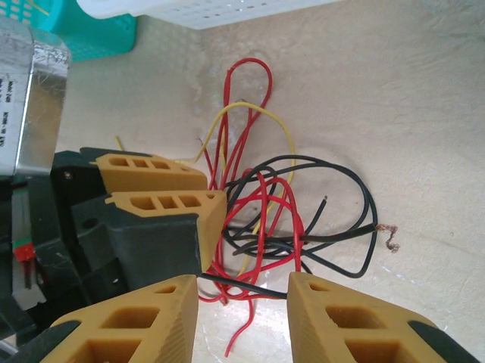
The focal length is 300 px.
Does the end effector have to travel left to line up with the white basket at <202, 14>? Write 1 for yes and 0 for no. 1
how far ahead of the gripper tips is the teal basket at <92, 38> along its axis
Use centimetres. 24.8 centimetres
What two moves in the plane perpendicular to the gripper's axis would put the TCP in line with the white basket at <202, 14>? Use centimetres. 3.5 centimetres to the left, then 8.4 centimetres up
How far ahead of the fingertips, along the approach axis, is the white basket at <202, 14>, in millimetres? 210 millimetres
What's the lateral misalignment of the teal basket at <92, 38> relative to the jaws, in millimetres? 148 millimetres to the left
